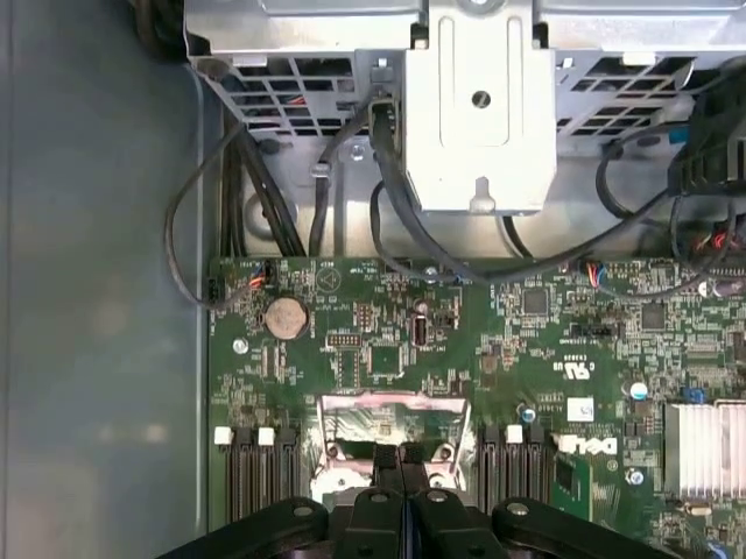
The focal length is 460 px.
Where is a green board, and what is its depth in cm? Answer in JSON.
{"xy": [544, 344], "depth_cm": 22.8}
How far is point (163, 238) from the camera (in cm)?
19.0
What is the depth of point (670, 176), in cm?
18.2
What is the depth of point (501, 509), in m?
0.106
